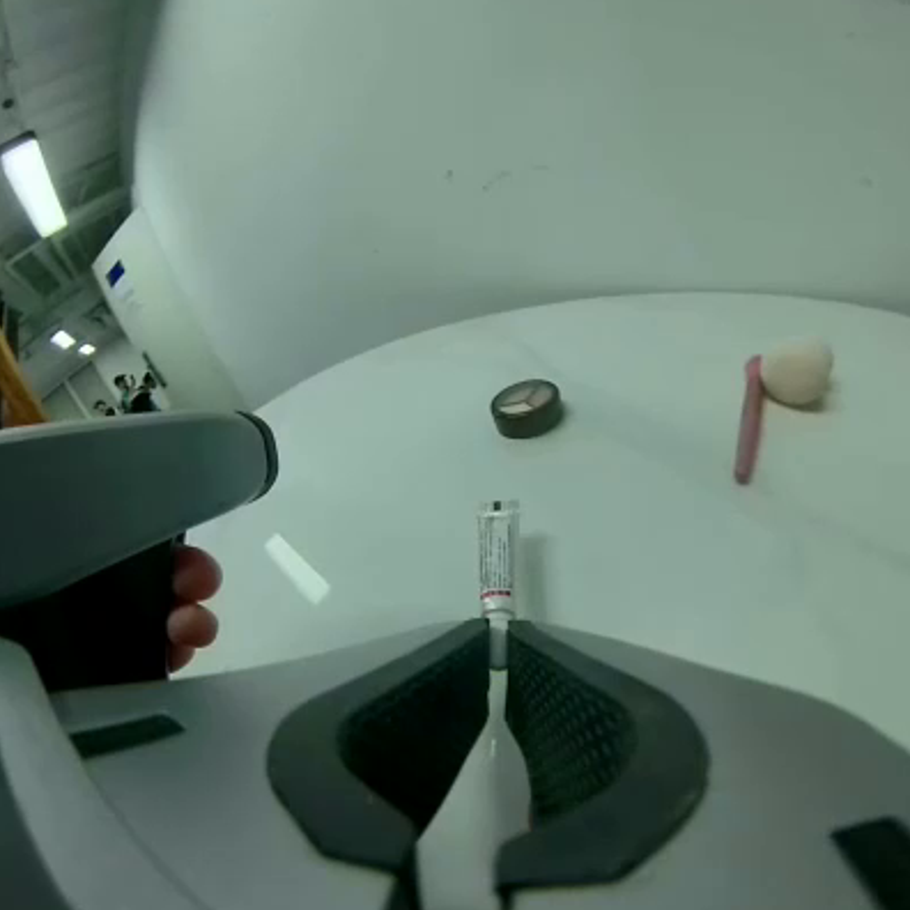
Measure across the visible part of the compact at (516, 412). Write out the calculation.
Physical size ≈ 4.6 cm
Edge pixels: (494, 420), (559, 399)
Apparent size = √((559 - 494)² + (420 - 399)²) = 68 px
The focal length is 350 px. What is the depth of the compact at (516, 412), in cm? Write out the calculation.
Distance from the camera = focal length × physical size / apparent size = 350 × 4.6 / 68 = 23.7 cm
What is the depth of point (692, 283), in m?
0.357
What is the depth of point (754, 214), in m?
0.272
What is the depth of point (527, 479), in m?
0.202
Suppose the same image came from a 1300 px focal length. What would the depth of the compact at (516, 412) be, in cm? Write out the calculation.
Distance from the camera = focal length × physical size / apparent size = 1300 × 4.6 / 68 = 87.9 cm
